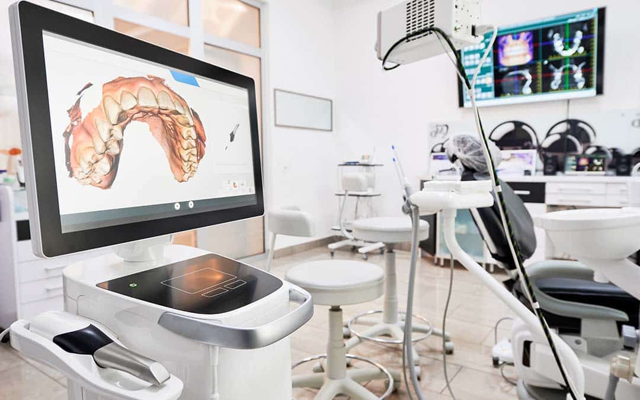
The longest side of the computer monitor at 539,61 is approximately 1029 millimeters.
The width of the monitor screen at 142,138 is 386 millimeters.
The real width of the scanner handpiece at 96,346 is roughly 40 millimeters.
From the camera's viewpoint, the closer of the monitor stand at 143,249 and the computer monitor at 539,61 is the monitor stand.
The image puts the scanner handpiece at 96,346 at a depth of 818 millimeters.
